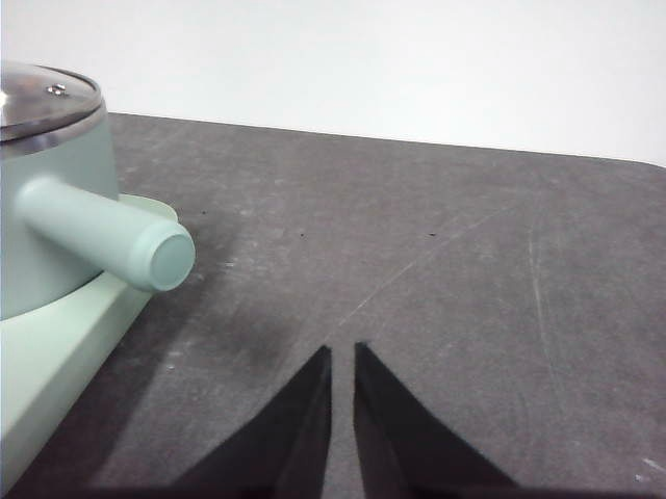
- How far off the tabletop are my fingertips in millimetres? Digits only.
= 131
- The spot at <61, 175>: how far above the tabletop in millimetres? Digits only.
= 123
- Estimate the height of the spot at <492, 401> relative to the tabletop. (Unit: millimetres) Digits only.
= 0
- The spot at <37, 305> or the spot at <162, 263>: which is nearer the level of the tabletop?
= spot at <37, 305>
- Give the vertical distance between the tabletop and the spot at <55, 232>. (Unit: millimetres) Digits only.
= 107
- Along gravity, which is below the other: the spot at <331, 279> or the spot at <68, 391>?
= spot at <331, 279>
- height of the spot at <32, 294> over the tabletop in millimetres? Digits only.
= 66
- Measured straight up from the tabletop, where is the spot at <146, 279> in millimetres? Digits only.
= 105
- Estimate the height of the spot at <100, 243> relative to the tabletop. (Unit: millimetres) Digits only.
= 112
